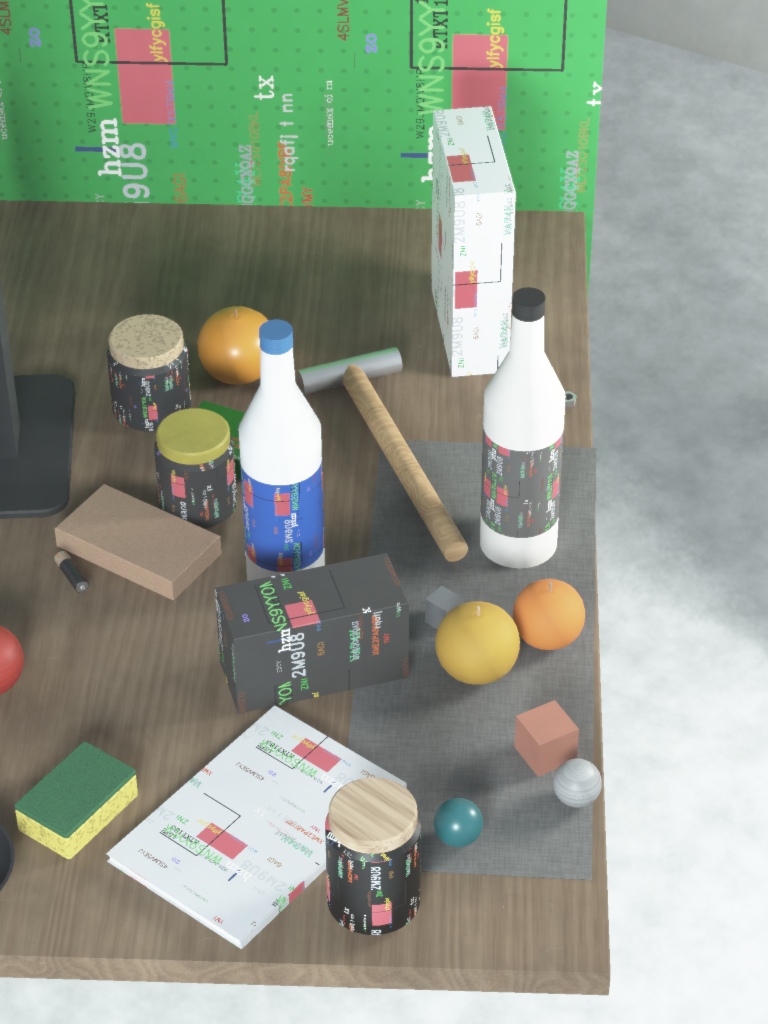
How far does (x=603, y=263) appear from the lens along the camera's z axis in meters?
4.170

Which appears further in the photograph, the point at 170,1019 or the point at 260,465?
the point at 170,1019

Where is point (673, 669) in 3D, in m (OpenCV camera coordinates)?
(0.401, 0.218, 3.465)

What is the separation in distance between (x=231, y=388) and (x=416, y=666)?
1.495 ft

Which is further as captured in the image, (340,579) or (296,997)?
(296,997)

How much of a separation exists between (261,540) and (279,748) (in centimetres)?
21.7

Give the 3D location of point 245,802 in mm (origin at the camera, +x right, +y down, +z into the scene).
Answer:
(-122, 255, 2198)

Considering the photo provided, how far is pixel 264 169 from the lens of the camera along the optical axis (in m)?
2.863

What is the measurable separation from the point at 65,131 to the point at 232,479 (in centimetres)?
58.8

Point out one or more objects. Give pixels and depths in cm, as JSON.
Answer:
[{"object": "box", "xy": [313, 632], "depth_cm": 225.1}, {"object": "hammer", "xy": [387, 436], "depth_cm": 254.8}]

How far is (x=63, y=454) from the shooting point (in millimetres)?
2552

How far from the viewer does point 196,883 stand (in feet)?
6.989

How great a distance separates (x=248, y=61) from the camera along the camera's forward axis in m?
2.768

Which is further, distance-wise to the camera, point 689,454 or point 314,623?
point 689,454

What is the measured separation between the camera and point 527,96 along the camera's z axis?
109.59 inches

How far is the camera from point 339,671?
2.294 metres

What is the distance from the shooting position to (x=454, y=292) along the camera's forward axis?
2.583 metres

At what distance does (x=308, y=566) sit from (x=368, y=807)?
1.274 ft
